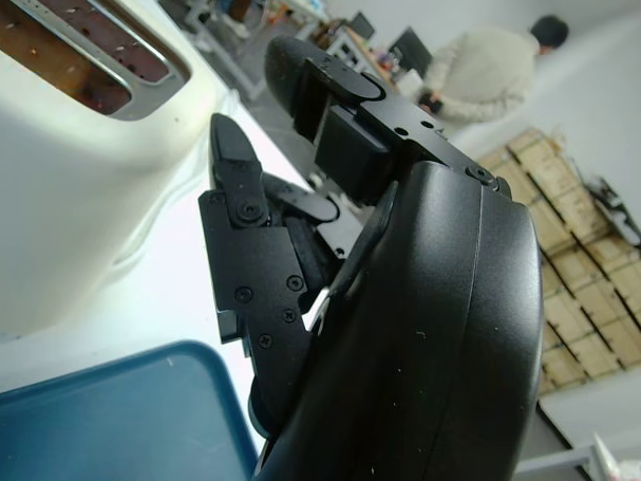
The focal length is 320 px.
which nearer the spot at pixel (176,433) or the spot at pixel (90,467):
the spot at pixel (90,467)
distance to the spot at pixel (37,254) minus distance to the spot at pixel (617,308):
-2.44 m
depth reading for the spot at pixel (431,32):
3.26 m
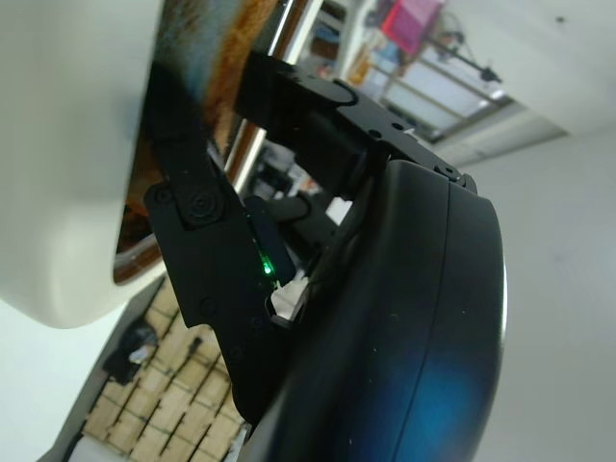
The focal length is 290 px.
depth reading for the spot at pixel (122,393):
2.75 m
